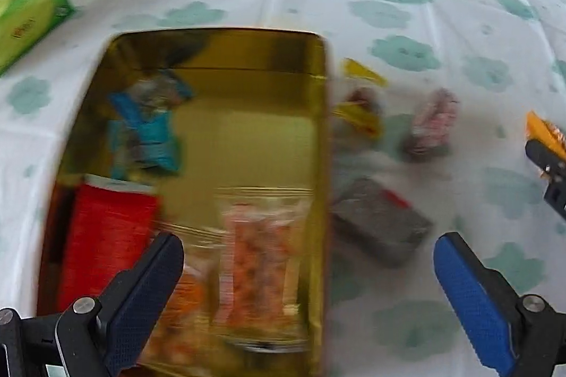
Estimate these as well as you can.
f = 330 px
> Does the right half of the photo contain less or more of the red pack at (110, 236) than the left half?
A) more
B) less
B)
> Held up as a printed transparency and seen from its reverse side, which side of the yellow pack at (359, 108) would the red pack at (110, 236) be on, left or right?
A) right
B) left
A)
